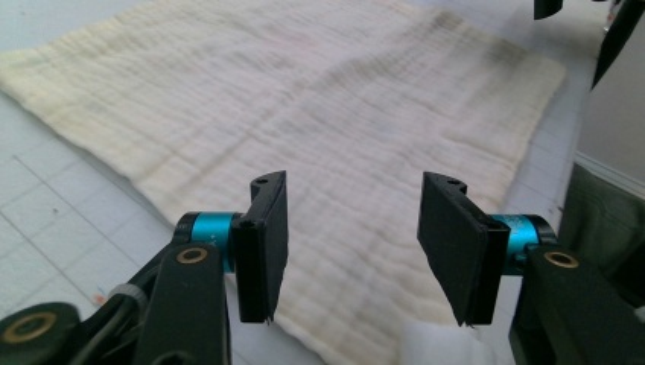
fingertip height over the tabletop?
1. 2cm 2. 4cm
2.
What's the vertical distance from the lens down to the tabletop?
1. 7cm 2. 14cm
2.
